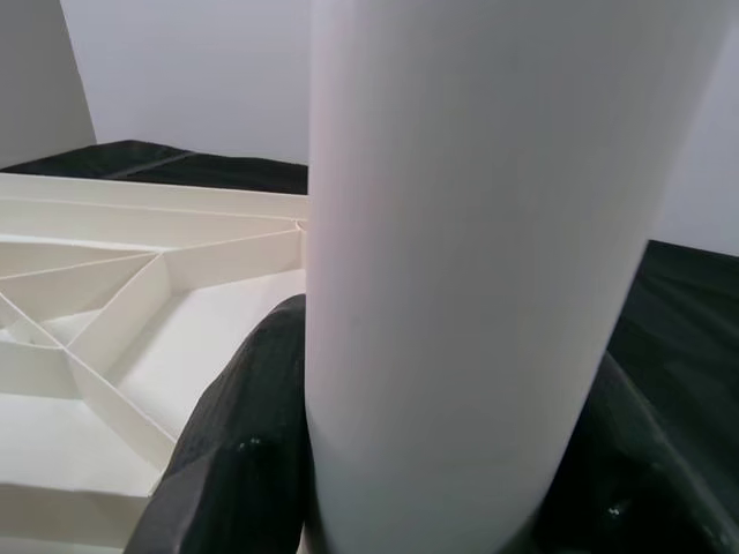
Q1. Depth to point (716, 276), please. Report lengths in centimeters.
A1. about 45.8 cm

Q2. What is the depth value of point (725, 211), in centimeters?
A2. about 43.7 cm

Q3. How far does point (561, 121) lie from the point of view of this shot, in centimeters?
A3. about 4.5 cm

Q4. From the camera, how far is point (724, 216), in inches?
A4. about 17.3 in

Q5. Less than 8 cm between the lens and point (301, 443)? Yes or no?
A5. yes

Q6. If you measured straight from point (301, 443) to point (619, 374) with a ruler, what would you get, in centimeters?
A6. about 4.4 cm

